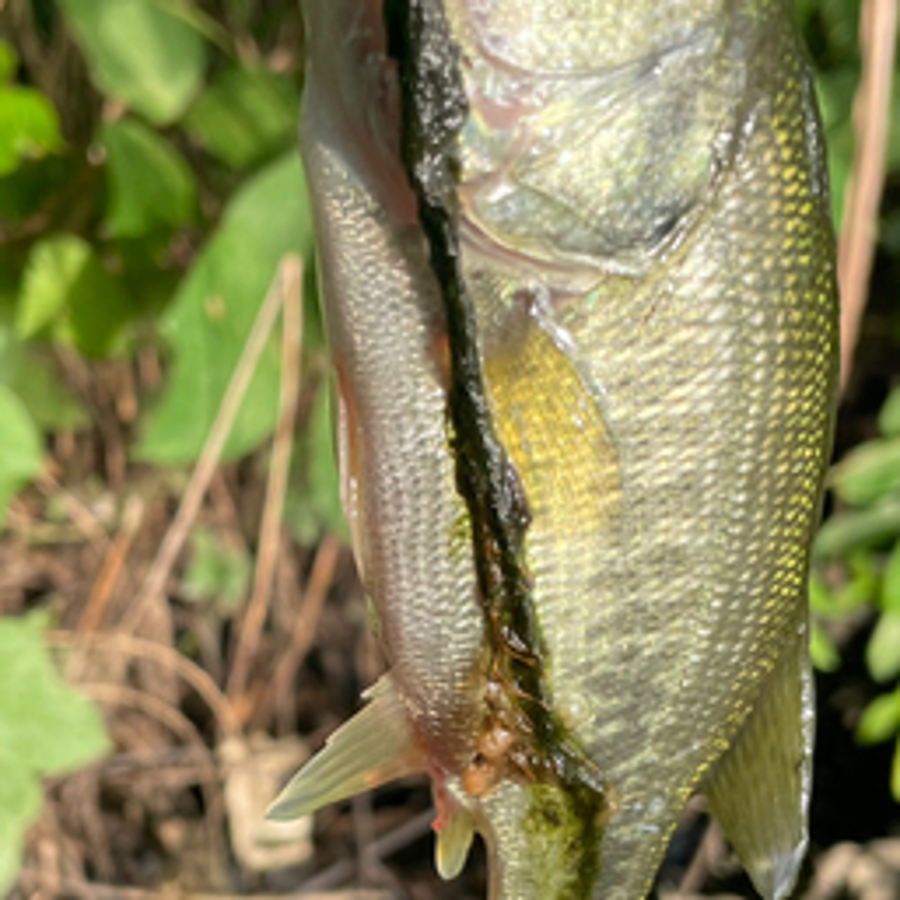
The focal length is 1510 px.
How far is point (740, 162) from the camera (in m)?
0.19
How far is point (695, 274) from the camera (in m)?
0.20
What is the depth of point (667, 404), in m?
0.20
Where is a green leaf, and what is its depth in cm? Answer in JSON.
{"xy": [229, 320], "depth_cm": 32.8}
